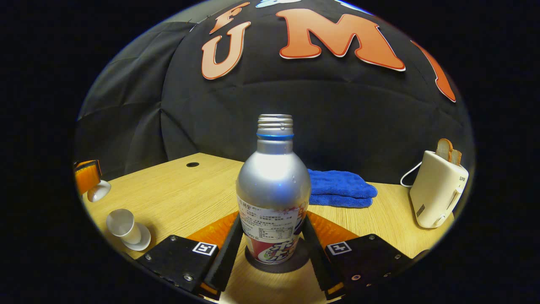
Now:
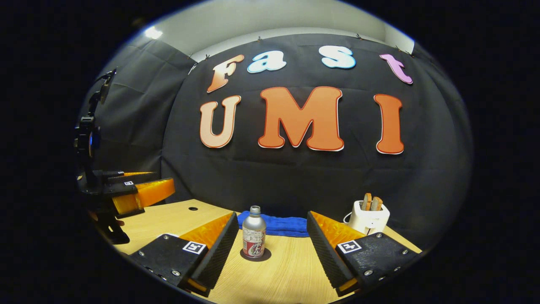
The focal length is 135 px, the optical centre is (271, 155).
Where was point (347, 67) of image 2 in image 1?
out of view
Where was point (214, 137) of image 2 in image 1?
[218, 66]
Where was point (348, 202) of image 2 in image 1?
[413, 151]
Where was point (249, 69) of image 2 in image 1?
[257, 6]
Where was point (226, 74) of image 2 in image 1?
[230, 16]
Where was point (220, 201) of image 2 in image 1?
[229, 150]
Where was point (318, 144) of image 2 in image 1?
[372, 58]
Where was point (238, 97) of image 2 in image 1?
[247, 22]
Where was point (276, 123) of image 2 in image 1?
[303, 34]
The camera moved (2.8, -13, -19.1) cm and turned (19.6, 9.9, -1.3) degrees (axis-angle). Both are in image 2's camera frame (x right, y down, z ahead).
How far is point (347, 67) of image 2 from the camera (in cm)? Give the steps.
In image 1: out of view, so can't triangulate
Depth by eye ≈ 43.3 cm
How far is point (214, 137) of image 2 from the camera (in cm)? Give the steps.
In image 1: (218, 66)
Lens distortion: too large to triangulate
Depth by eye ≈ 59.9 cm
